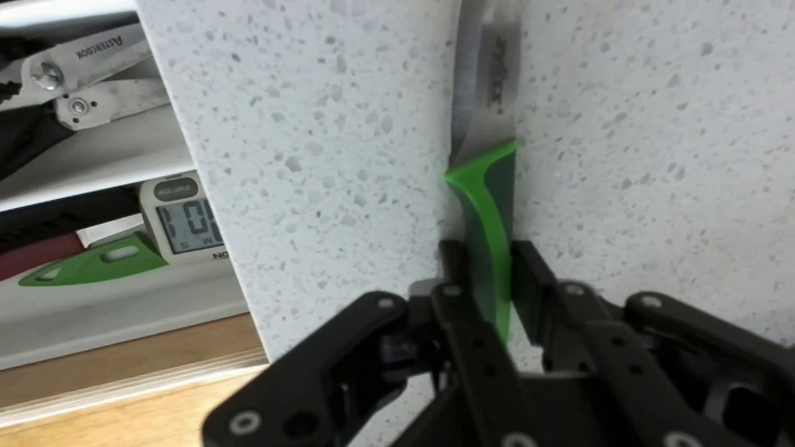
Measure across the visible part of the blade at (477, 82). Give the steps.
True size ~ 2.1 cm
Edges: (454, 81), (517, 84)
Size in the image = sqrt((517 - 454)**2 + (84 - 81)**2) = 63 px
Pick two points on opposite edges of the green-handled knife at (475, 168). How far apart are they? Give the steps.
True size ~ 2.1 cm
Edges: (449, 168), (514, 170)
Size in the image = sqrt((514 - 449)**2 + (170 - 168)**2) = 65 px
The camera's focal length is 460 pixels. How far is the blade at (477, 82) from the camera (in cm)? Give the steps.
Distance = focal length * true size / size in the image = 460 * 2.1 / 63 = 15.3 cm
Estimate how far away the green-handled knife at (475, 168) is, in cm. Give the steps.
Distance = focal length * true size / size in the image = 460 * 2.1 / 65 = 14.9 cm
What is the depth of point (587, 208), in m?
0.171
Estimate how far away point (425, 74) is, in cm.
14.8
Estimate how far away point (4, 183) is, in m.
0.268
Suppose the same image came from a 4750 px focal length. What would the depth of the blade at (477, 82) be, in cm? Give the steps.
Distance = focal length * true size / size in the image = 4750 * 2.1 / 63 = 158.3 cm
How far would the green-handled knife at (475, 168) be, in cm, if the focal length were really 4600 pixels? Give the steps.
Distance = focal length * true size / size in the image = 4600 * 2.1 / 65 = 148.6 cm
